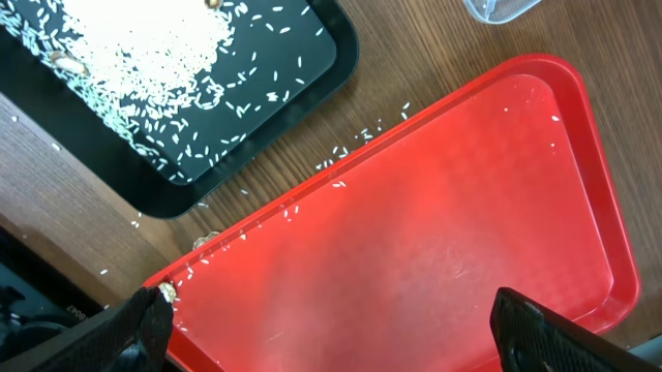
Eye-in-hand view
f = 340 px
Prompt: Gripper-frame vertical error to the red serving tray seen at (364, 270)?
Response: Move 130 mm down.

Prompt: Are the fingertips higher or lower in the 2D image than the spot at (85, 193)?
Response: In the 2D image, the fingertips appear lower than the spot at (85, 193).

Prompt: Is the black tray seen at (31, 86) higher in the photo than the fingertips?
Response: Yes.

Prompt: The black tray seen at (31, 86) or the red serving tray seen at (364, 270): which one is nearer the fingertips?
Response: The red serving tray — that one's closer.

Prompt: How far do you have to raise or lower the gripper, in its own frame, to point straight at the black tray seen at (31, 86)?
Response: It's 36 mm up.

